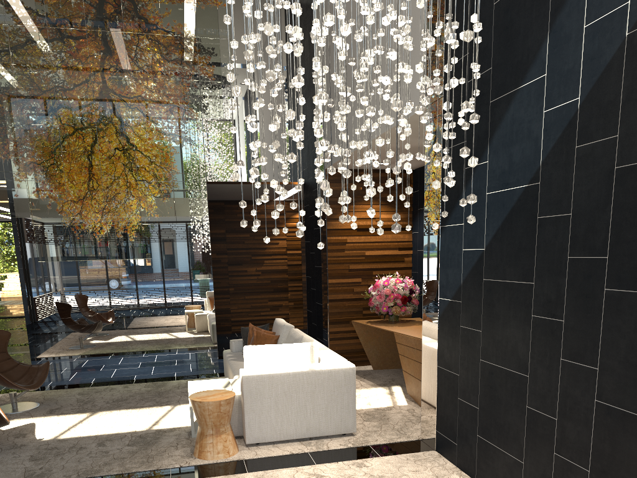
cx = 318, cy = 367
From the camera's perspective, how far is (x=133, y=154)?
713 centimetres

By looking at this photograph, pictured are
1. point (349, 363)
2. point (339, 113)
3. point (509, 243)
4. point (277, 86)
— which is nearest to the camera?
point (277, 86)

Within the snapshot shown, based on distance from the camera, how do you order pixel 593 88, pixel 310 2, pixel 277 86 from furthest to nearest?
1. pixel 310 2
2. pixel 593 88
3. pixel 277 86

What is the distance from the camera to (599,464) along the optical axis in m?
2.73

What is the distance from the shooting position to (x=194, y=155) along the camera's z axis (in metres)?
7.32

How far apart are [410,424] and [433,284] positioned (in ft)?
5.04

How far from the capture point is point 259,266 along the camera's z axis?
11615 millimetres

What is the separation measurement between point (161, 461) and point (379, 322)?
12.2 feet

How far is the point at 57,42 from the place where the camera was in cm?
667

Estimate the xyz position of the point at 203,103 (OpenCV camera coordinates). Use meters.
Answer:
(-1.72, -3.97, 8.05)

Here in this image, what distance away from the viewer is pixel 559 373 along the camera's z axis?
2972mm

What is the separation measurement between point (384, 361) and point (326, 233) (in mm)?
1991

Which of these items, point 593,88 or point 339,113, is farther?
point 339,113

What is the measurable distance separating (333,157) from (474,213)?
3712mm

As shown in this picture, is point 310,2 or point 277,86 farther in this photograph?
point 310,2

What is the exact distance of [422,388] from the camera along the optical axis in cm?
475

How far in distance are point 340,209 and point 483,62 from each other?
13.5 feet

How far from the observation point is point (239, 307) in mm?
11676

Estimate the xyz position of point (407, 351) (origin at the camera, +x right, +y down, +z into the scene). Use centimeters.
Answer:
(103, -19, 616)

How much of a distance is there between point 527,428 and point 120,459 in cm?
324

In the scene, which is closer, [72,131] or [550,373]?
[550,373]

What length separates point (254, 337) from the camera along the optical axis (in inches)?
258

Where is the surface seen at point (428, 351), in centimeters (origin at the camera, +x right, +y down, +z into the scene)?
(94, -14, 458)
